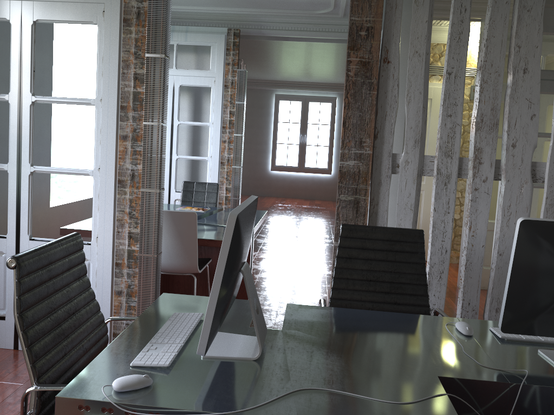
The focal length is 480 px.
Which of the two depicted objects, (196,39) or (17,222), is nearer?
(17,222)

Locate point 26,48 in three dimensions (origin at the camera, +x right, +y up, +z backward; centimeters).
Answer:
(-152, 96, -286)

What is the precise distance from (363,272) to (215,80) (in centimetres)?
411

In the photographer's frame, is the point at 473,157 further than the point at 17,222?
No

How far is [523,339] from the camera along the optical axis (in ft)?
5.89

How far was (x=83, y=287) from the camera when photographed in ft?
6.08

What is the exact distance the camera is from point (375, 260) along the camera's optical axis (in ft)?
7.96

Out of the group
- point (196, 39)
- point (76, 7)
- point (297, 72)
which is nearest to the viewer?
point (76, 7)

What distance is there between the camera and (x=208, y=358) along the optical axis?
1520mm

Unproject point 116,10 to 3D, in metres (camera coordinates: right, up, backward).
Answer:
(-0.95, 1.16, -2.78)

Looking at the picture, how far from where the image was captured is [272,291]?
15.2ft

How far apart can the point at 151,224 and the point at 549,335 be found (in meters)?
2.11

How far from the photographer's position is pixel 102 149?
2.89 m

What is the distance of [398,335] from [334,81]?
412 inches

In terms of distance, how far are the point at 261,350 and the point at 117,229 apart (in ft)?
5.64

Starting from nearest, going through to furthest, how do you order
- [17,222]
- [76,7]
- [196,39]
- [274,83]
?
[76,7] → [17,222] → [196,39] → [274,83]

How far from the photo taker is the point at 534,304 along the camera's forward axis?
5.34 ft

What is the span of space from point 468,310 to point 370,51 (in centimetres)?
156

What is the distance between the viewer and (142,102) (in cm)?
282

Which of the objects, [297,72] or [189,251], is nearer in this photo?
[189,251]

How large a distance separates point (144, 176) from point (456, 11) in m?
2.02

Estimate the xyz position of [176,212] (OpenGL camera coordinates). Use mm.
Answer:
(-676, -32, -3244)

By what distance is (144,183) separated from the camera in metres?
2.91
